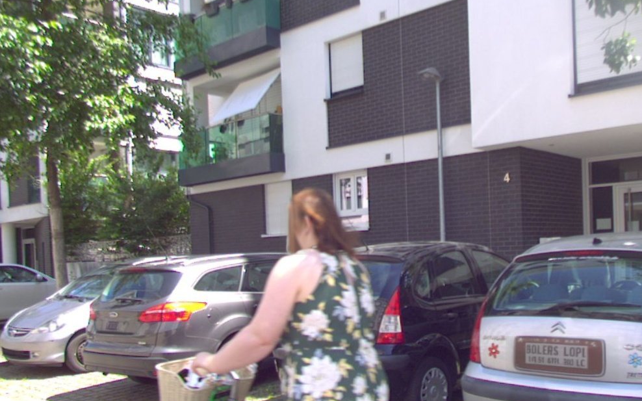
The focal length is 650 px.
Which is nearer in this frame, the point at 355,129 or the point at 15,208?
the point at 355,129

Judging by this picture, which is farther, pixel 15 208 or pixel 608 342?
pixel 15 208

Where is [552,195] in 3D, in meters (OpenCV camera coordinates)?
(4.42, -0.09, 12.04)

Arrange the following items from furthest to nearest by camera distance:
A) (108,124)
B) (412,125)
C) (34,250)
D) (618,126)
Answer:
(34,250)
(412,125)
(108,124)
(618,126)

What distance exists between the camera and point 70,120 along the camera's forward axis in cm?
1163

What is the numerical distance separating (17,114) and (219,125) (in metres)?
9.11

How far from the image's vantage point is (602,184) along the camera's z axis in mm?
12741

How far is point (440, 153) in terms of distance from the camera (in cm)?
1220

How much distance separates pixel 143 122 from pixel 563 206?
7865mm

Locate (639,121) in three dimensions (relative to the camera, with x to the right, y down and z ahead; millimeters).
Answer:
(4705, -1132, 9333)

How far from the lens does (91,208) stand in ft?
79.5

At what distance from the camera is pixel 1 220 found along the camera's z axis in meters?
27.7

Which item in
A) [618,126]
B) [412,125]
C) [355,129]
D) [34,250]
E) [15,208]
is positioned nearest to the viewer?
[618,126]

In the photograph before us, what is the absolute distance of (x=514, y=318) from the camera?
12.8ft

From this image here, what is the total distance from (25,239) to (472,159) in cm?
2656

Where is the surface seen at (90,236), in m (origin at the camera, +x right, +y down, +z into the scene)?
(-8.41, 1.32, 24.72)

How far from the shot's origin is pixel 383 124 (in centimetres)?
1341

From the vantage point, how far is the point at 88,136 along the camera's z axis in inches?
454

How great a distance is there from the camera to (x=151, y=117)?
36.3 feet

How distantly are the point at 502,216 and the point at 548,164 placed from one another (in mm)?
1523

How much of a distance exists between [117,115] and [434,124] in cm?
569

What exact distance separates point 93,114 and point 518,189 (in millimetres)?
7218
